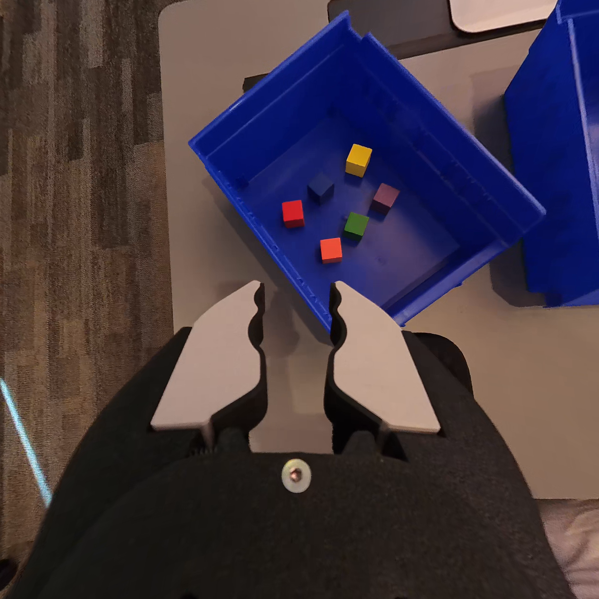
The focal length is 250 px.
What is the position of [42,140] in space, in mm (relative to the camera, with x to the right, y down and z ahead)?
(-1373, -850, 1341)

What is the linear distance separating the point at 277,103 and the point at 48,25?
2.213 metres

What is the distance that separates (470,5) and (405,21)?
83mm

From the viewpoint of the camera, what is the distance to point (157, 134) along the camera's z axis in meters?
1.240

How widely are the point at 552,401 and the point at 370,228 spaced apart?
0.295 m

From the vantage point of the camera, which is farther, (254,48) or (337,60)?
(254,48)

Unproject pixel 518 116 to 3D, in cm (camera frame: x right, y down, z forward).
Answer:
(26.3, -22.0, 30.1)

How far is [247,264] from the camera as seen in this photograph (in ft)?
1.171

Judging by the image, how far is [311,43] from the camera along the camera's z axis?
0.260 meters

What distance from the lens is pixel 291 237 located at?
350 mm

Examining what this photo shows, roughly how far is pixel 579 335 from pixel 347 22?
1.423 feet

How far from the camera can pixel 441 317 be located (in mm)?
317

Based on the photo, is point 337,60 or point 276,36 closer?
point 337,60

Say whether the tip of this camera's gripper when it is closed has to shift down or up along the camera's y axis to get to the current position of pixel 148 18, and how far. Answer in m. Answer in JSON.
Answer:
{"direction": "up", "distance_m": 1.460}

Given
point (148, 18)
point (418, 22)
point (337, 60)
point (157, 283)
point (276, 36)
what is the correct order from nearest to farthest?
point (337, 60) < point (418, 22) < point (276, 36) < point (157, 283) < point (148, 18)

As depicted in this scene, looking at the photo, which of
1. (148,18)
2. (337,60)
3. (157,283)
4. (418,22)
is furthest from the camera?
(148,18)

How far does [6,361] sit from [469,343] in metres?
1.926

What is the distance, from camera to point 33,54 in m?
1.407

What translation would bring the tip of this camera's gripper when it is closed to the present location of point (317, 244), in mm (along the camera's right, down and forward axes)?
(25, -68, 200)

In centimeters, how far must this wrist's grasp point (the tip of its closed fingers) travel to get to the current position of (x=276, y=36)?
45.8

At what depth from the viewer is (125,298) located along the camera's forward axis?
1183 mm

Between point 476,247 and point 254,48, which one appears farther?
point 254,48

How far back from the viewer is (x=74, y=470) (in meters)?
0.053

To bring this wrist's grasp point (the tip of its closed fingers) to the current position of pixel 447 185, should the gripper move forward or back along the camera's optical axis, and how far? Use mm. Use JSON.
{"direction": "forward", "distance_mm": 138}

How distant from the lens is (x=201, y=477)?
49 mm

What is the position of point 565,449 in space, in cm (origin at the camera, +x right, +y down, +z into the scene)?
(30.4, 17.1, 28.7)

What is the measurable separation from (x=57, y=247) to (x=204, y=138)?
1.492 meters
